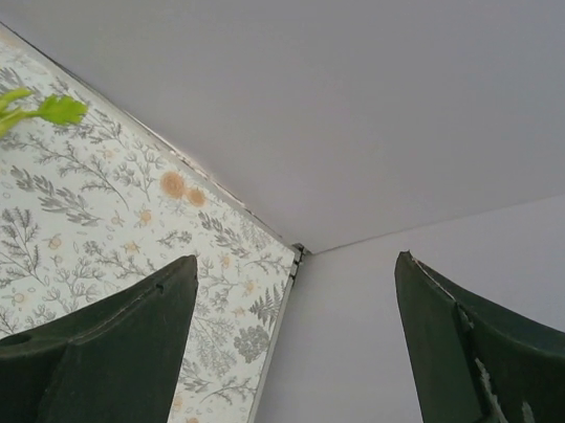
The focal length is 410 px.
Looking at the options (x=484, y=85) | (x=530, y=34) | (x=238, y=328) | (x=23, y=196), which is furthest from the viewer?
(x=238, y=328)

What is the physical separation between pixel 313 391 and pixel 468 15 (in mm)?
506

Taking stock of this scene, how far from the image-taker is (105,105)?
1.846 ft

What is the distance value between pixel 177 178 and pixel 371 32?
0.341 metres

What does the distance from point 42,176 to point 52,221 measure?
5.4cm

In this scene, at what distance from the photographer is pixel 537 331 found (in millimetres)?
79

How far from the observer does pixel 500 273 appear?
50.0 centimetres

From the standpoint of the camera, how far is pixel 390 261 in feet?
2.069

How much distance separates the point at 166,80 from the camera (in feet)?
1.718

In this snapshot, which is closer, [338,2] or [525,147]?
[338,2]

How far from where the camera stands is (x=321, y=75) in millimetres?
460

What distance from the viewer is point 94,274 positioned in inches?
19.46

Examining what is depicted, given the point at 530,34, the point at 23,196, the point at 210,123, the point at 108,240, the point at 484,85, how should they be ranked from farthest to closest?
1. the point at 210,123
2. the point at 108,240
3. the point at 23,196
4. the point at 484,85
5. the point at 530,34

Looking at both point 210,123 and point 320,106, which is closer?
point 320,106

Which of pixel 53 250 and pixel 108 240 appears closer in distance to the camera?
pixel 53 250

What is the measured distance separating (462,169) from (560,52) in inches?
6.85

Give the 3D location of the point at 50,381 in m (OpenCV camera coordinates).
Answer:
(-0.036, 0.026, 0.065)

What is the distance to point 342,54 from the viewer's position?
1.423 ft

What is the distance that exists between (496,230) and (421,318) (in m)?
0.486

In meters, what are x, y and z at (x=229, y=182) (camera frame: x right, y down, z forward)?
(-0.085, -0.046, 0.662)

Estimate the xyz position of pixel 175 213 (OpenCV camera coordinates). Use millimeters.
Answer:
(-152, 2, 593)

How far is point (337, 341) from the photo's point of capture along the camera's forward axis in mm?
611

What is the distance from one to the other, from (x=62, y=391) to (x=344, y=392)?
546mm
